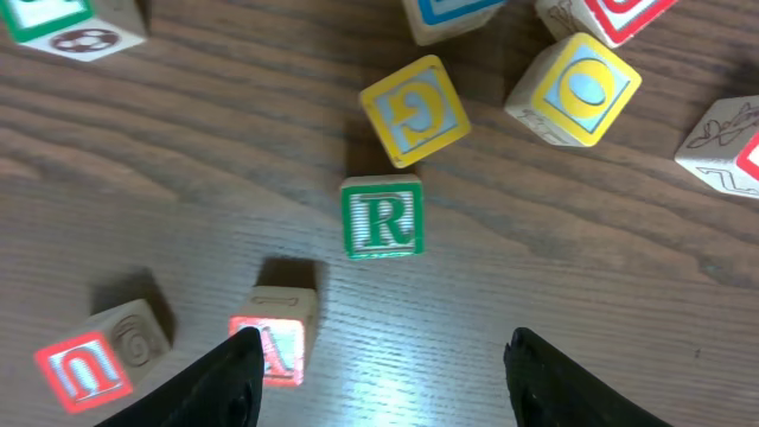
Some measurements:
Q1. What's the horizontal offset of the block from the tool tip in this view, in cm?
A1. left 4.0 centimeters

